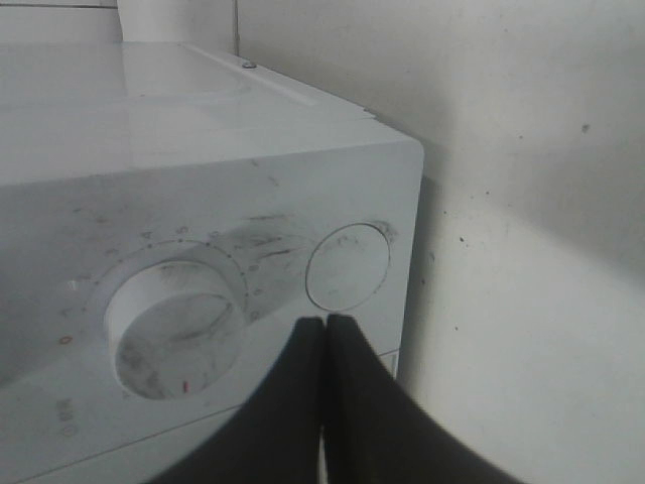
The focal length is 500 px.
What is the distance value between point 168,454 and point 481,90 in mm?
165

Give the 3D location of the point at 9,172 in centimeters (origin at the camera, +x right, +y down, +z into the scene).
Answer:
(-7.7, -1.2, 12.5)

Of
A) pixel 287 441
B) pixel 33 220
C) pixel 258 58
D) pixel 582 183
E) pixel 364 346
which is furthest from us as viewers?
pixel 258 58

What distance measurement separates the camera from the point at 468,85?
0.590 feet

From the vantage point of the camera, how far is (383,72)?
0.732 feet

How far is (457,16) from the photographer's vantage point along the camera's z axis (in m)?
0.180

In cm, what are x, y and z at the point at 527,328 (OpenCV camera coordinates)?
(7.0, 3.6, 17.3)

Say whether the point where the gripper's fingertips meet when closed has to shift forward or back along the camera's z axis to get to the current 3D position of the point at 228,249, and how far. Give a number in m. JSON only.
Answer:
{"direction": "forward", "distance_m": 0.033}

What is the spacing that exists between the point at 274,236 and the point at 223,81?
12.4 cm

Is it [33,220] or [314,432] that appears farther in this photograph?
[33,220]

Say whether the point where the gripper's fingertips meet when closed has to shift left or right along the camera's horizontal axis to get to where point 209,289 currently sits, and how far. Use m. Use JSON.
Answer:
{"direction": "left", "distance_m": 0.032}

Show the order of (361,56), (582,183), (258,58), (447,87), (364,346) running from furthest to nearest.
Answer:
1. (258,58)
2. (361,56)
3. (447,87)
4. (582,183)
5. (364,346)

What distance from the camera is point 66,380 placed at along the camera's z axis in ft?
0.474

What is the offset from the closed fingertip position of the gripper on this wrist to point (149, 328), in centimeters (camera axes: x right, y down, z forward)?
(-4.6, -0.3, 1.3)

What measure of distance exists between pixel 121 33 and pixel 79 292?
0.846 meters

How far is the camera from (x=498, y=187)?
0.175m

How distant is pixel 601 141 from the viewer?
14.0cm

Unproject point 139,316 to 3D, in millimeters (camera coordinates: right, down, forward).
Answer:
(-47, 24, 131)

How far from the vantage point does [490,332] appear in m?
0.189

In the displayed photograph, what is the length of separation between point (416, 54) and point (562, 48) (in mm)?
67

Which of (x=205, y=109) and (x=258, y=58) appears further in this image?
(x=258, y=58)

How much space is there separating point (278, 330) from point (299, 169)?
0.191ft

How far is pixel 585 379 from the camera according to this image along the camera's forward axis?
15.6 centimetres

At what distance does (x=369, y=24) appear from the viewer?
0.228 m

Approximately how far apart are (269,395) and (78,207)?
7.8 centimetres

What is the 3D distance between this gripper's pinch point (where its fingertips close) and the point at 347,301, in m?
0.068

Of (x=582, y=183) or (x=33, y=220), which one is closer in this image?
(x=33, y=220)
